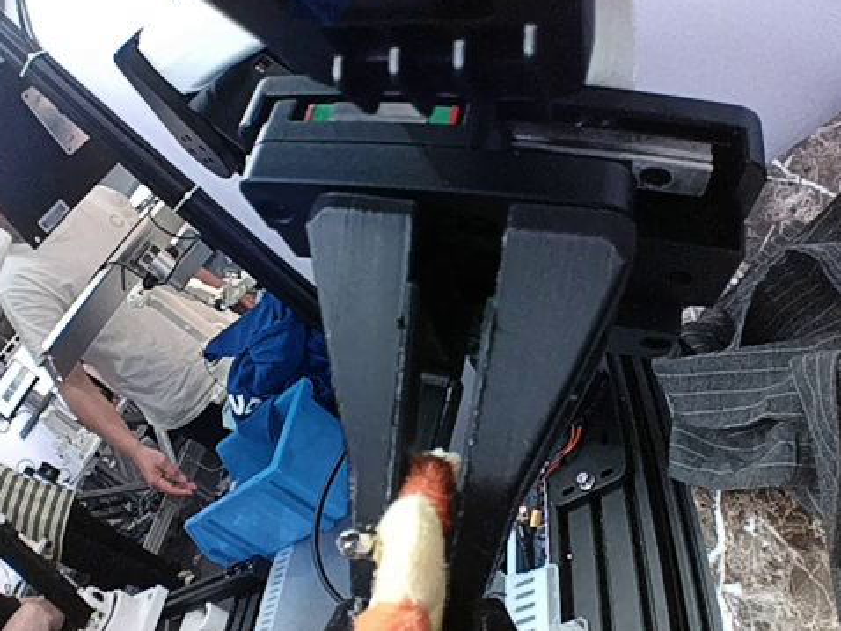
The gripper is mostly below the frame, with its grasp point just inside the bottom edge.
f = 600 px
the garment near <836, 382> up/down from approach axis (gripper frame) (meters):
down 0.040
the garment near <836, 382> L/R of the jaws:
right
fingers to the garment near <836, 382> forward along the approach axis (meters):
0.136
